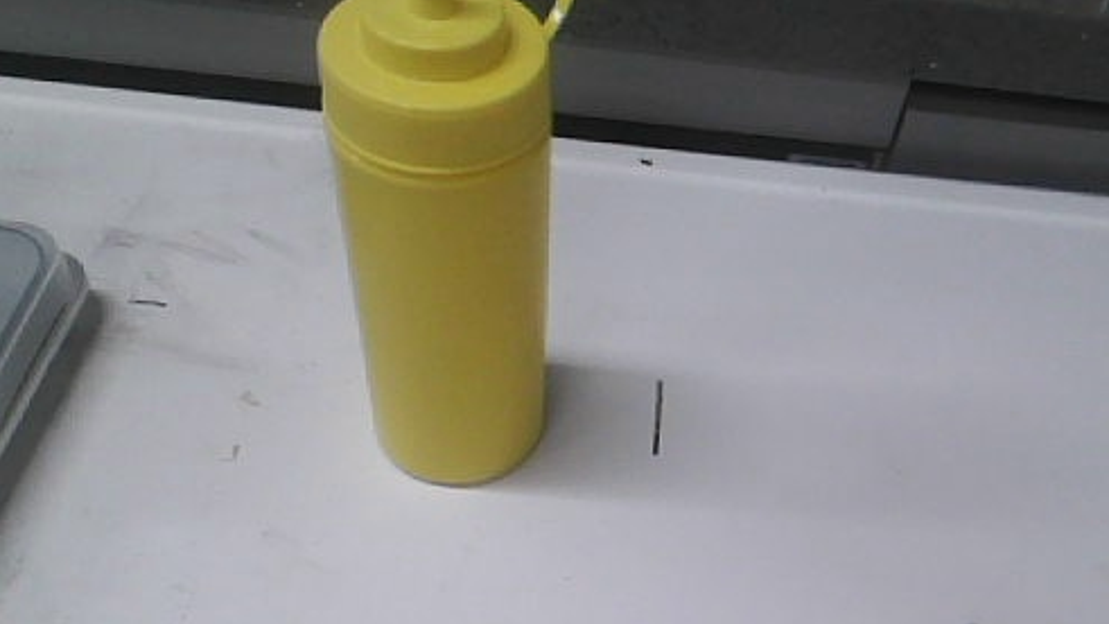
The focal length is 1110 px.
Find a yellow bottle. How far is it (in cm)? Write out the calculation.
Pixel: (434, 59)
Edge pixels: (340, 195), (547, 215)
Span in pixels = √((547 - 340)² + (215 - 195)²) = 208 px
Actual span ≈ 5.7 cm
Depth = focal length × actual span / span in pixels = 1110 × 5.7 / 208 = 30.4 cm
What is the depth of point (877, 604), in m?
0.392
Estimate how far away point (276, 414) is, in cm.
41.7
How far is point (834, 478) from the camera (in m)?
0.425
